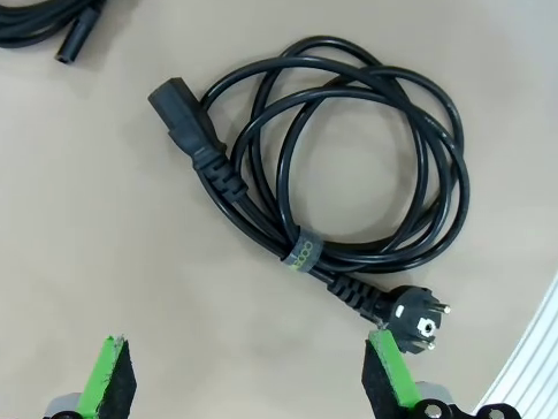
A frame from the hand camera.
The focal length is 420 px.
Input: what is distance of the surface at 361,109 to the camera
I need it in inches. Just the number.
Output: 8.6
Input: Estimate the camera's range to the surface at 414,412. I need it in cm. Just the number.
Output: 9.4
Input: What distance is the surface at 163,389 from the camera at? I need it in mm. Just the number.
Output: 218
